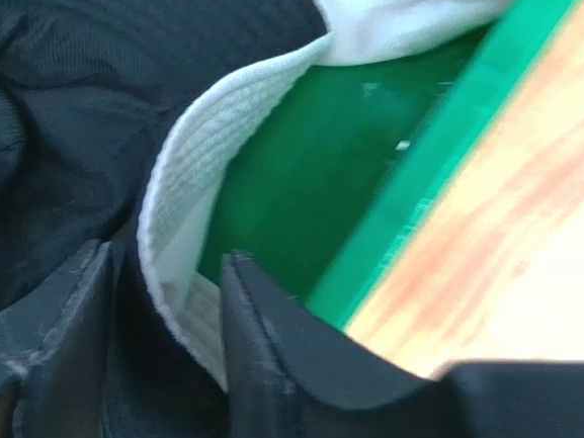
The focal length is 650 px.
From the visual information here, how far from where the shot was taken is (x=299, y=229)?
0.758ft

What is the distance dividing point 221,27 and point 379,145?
6.6 centimetres

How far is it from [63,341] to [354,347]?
4.1 cm

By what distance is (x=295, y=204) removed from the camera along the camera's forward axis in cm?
23.2

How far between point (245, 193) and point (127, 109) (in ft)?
0.173

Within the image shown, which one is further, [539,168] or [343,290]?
[539,168]

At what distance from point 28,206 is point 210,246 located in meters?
0.069

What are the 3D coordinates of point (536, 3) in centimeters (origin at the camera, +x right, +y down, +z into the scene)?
(5.5, -5.0, 16.1)

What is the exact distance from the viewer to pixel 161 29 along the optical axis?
218mm

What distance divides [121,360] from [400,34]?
0.133 meters

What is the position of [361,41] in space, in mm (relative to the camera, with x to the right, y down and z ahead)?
(21, -58, 217)

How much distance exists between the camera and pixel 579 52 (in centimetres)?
21.8

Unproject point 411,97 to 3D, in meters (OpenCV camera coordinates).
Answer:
(0.038, -0.040, 0.224)

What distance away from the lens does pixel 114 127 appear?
22.9cm

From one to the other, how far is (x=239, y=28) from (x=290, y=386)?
0.161 meters

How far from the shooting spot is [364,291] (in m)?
0.169

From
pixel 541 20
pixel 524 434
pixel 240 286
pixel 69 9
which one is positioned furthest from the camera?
pixel 69 9

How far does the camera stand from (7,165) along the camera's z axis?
0.723 feet

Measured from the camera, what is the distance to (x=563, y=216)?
0.217 metres

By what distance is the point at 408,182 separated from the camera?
16.8 cm

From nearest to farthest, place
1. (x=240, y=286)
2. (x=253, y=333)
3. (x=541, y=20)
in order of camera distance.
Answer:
(x=253, y=333)
(x=240, y=286)
(x=541, y=20)

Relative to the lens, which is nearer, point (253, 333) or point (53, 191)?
point (253, 333)

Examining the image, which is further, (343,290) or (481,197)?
(481,197)
